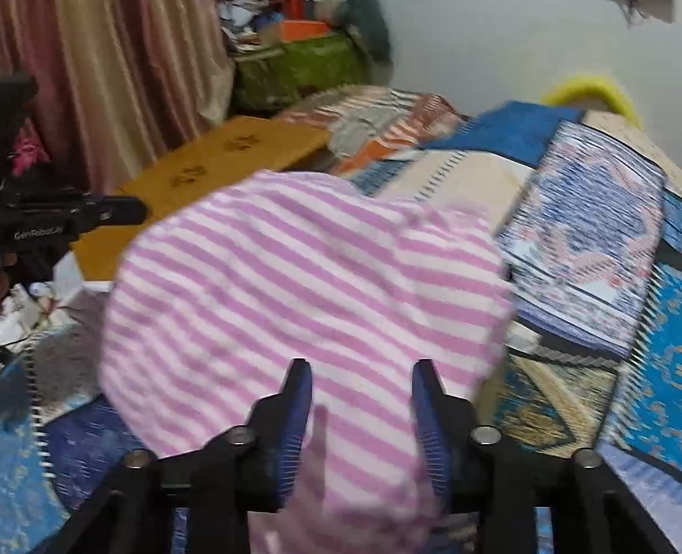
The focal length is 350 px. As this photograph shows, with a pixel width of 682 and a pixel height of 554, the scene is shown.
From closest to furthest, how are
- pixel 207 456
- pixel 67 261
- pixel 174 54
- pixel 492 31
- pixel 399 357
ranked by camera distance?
pixel 207 456 → pixel 399 357 → pixel 67 261 → pixel 492 31 → pixel 174 54

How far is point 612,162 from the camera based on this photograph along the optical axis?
1.054 ft

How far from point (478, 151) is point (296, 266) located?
1.120ft

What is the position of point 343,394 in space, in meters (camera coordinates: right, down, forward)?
(0.001, 0.047, 0.132)

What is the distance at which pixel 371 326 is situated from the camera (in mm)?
154

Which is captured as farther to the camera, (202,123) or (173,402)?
(202,123)

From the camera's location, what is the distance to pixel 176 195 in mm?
542

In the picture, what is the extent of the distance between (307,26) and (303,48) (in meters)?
0.117

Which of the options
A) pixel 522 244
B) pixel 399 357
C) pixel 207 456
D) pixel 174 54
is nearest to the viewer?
pixel 207 456

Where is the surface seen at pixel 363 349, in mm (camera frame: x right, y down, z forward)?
(9, 31, 147)

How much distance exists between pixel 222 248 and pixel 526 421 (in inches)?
8.02

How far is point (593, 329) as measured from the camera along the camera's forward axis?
0.245 m

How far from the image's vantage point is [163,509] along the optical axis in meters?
0.061

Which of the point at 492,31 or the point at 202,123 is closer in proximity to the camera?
the point at 492,31

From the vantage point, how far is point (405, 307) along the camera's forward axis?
15.6cm

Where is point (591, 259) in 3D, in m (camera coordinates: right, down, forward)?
(0.247, -0.019, 0.279)

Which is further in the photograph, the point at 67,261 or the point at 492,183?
the point at 67,261

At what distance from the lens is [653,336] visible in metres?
0.213

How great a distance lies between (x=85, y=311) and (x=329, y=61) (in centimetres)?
130.0

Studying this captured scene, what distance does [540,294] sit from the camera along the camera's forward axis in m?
0.280

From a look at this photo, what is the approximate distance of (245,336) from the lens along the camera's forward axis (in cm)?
17.0

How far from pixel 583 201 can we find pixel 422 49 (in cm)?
122.0

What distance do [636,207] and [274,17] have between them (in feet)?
4.983
